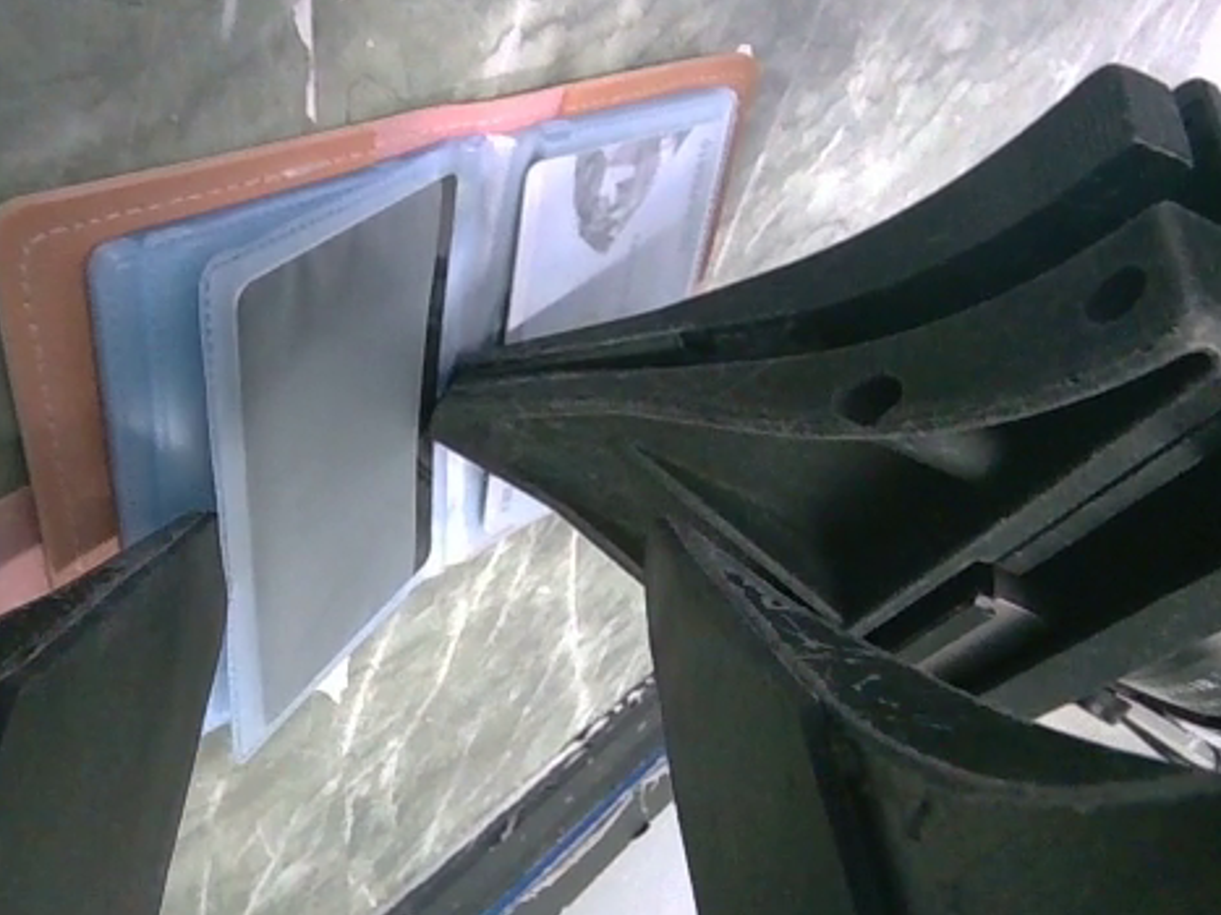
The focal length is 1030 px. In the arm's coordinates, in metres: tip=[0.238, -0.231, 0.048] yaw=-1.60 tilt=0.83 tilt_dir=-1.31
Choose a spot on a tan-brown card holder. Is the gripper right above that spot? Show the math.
Tan-brown card holder: pixel (61, 252)
Going straight down, the gripper lands at: (334, 440)
Gap right in the picture ≈ -0.031 m
Gap up in the picture ≈ 0.044 m
Picture right, in the arm's axes = (cos(yaw), sin(yaw)) = (cos(-1.60), sin(-1.60)) = (-0.029, -1.000)
Picture up, in the arm's axes = (-sin(yaw), cos(yaw)) = (1.000, -0.029)
Move = gap right · picture right + gap up · picture up = -0.031 · (-0.029, -1.000) + 0.044 · (1.000, -0.029) = (0.045, 0.030) m
Target = tip + move = (0.238, -0.231) + (0.045, 0.030) = (0.283, -0.201) m
Distance to move = √(0.045² + 0.030²) = 0.054 m
Lined up (within 0.02 m)? 0.054 ≥ 0.02, so no
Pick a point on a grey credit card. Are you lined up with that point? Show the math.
Grey credit card: pixel (335, 409)
Going straight down, the gripper lands at: (334, 440)
Gap right in the picture ≈ 0.002 m
Gap up in the picture ≈ 0.005 m
Picture right, in the arm's axes = (cos(yaw), sin(yaw)) = (cos(-1.60), sin(-1.60)) = (-0.029, -1.000)
Picture up, in the arm's axes = (-sin(yaw), cos(yaw)) = (1.000, -0.029)
Move = gap right · picture right + gap up · picture up = 0.002 · (-0.029, -1.000) + 0.005 · (1.000, -0.029) = (0.005, -0.002) m
Target = tip + move = (0.238, -0.231) + (0.005, -0.002) = (0.243, -0.233) m
Distance to move = √(0.005² + (-0.002)²) = 0.005 m
Lined up (within 0.02 m)? 0.005 < 0.02, so yes
